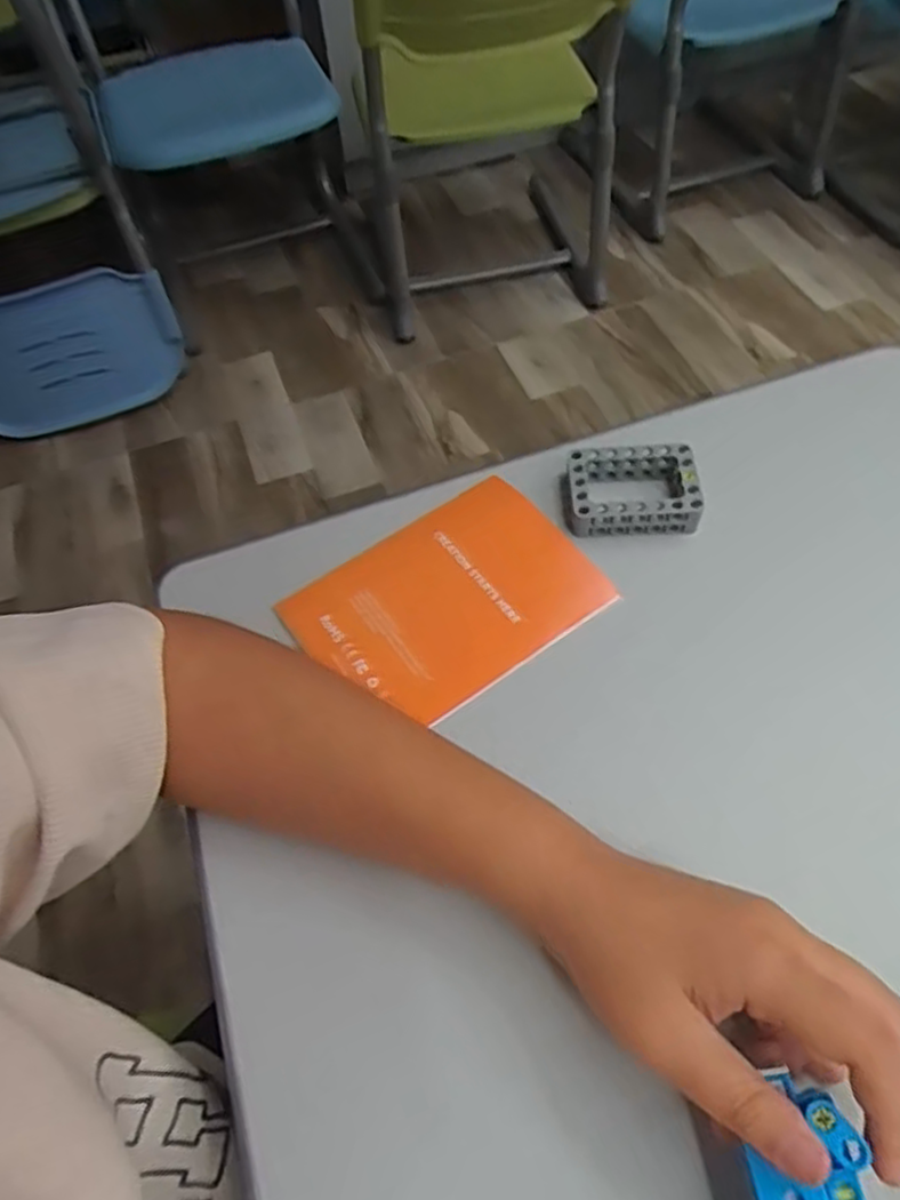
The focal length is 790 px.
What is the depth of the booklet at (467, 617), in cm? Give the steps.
Edge pixels: (336, 672), (554, 523)
Actual span ~ 14.2 cm
Apparent span = sqrt((554 - 336)**2 + (672 - 523)**2) = 264 px
Distance from the camera = focal length * actual span / apparent span = 790 * 14.2 / 264 = 42.5 cm
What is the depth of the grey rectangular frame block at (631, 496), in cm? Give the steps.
Edge pixels: (560, 493), (702, 489)
Actual span ~ 8.1 cm
Apparent span = sqrt((702 - 560)**2 + (493 - 489)**2) = 142 px
Distance from the camera = focal length * actual span / apparent span = 790 * 8.1 / 142 = 45.1 cm
